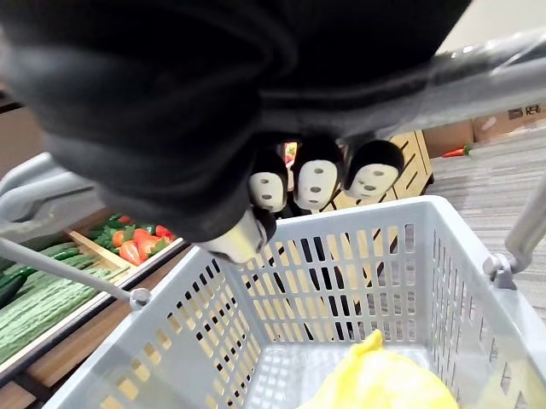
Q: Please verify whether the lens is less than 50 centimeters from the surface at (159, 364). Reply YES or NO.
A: YES
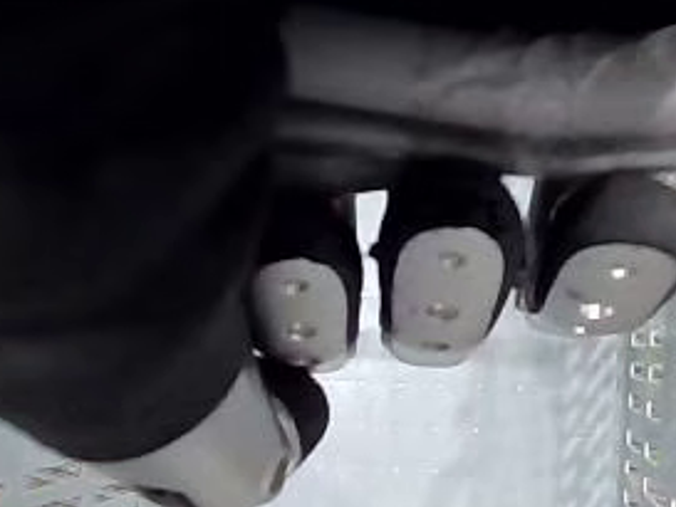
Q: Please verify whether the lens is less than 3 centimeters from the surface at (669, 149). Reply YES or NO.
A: NO
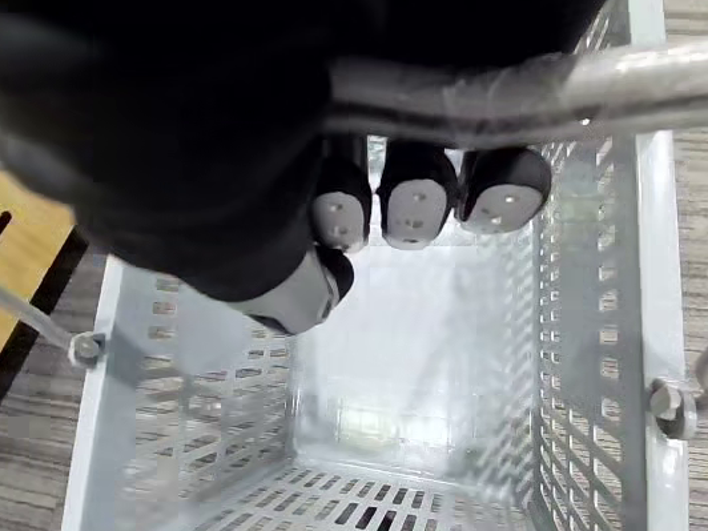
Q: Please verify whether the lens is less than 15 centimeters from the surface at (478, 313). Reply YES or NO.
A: NO
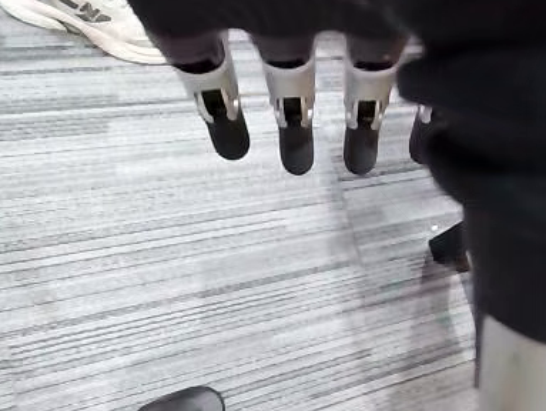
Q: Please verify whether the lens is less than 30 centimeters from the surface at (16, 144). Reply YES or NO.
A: NO
